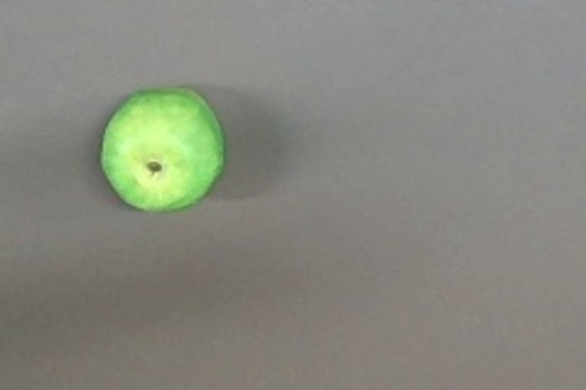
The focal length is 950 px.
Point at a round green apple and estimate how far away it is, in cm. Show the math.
Location: (163, 145)
Edge pixels: (101, 149), (221, 149)
Size in the image = 221 − 101 = 120 px
Real size ≈ 7.4 cm
Depth = focal length × real size ÷ size in the image = 950 × 7.4 ÷ 120 = 58.6 cm
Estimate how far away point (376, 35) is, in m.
0.638
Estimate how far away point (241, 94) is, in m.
0.642
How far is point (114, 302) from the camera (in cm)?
66.5
